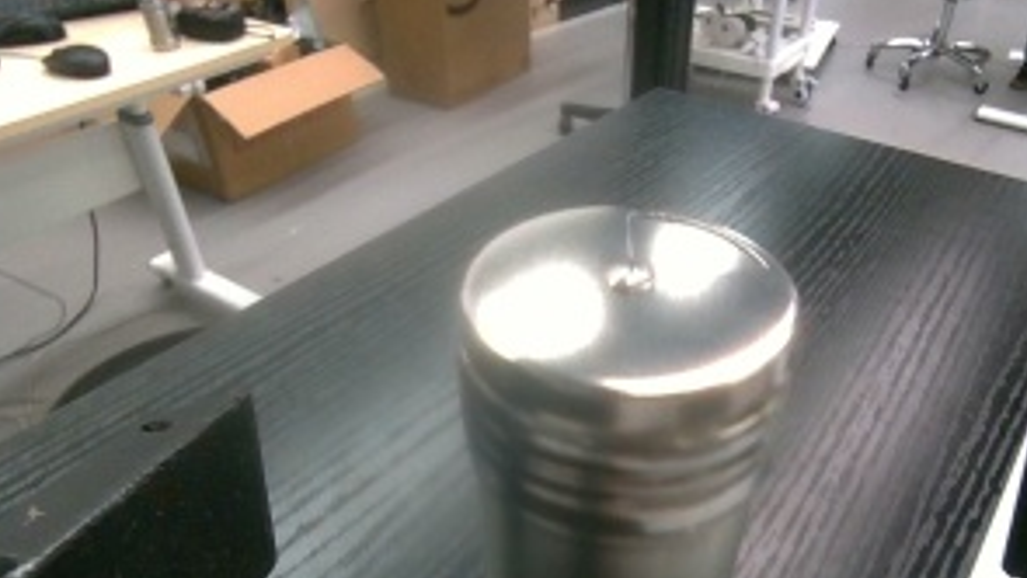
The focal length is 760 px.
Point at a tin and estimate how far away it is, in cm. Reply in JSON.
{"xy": [624, 475], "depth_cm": 8.4}
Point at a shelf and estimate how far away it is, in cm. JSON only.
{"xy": [899, 273], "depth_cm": 24.2}
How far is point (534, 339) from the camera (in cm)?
8.2
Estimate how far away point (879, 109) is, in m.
2.617
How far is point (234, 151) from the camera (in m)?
2.075
